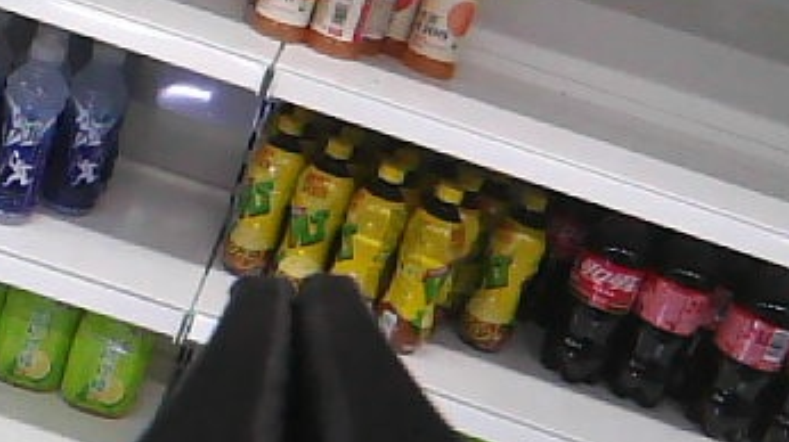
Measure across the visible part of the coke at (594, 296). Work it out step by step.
Actual size: about 7.4 cm
Edge pixels: (567, 285), (628, 311)
Size in the image = sqrt((628 - 567)^2 + (311 - 285)^2) = 66 px
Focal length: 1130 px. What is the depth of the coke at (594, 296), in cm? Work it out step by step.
Depth = focal length * actual size / size in the image = 1130 * 7.4 / 66 = 126.7 cm
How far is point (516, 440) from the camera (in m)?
1.228
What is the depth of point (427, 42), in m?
1.322
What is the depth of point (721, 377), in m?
1.328
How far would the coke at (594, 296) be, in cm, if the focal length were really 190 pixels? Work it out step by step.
Depth = focal length * actual size / size in the image = 190 * 7.4 / 66 = 21.3 cm
